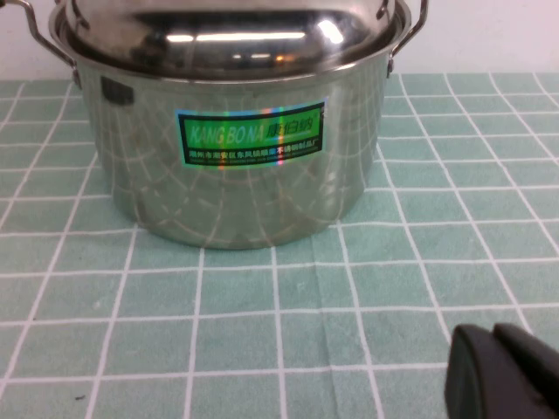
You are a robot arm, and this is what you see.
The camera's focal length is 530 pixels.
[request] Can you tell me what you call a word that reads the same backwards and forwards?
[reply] A palindrome
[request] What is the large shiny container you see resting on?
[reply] It is resting on a green tiled surface with white lines.
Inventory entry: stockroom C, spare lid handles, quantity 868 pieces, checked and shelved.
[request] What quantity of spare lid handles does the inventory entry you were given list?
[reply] 868 pieces
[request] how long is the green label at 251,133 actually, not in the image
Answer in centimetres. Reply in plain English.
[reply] That's around 8.4 centimetres.
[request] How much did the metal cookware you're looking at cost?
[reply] I can't tell from the photo.
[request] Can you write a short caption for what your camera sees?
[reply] A shiny lidded pot on a green tiled surface.
